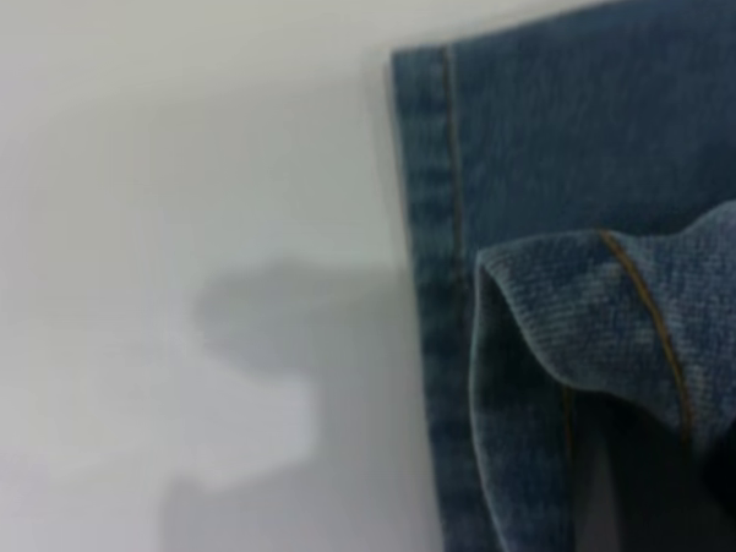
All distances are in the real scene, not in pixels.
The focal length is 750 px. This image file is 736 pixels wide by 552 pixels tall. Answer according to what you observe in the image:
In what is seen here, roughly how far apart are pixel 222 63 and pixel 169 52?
0.054 ft

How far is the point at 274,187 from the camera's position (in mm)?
229

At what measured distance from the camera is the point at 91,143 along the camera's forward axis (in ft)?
0.750

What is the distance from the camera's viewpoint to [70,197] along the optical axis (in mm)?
226

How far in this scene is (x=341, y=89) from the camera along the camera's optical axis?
0.235m

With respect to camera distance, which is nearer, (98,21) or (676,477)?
(676,477)

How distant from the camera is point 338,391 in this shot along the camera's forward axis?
0.220 m

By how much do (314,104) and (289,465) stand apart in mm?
110

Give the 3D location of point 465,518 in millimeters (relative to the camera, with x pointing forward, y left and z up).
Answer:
(215, -28, -69)

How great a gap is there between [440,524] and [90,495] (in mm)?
99

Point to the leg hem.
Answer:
(606, 306)

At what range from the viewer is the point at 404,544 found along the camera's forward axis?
0.704 feet

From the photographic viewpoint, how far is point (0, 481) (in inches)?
8.33

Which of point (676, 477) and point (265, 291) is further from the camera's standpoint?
point (265, 291)

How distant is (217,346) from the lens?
220mm

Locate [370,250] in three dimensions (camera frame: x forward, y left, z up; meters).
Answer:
(0.227, -0.001, 0.008)

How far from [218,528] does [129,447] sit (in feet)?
0.112

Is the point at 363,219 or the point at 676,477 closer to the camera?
the point at 676,477
